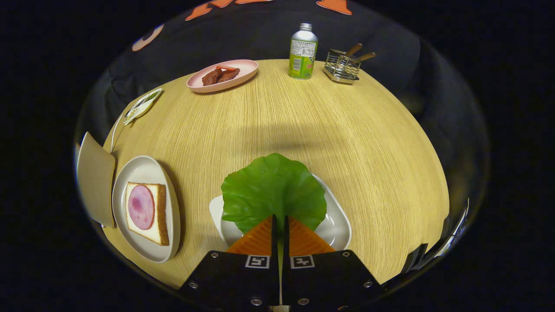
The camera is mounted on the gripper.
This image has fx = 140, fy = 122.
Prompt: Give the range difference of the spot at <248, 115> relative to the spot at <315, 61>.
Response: -15.9 cm

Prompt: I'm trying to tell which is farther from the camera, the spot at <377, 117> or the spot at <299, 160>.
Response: the spot at <377, 117>

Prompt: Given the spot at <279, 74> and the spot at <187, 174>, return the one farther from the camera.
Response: the spot at <279, 74>

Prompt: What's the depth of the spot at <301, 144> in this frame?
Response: 21.0 cm

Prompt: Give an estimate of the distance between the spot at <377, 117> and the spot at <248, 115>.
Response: 26.8 cm

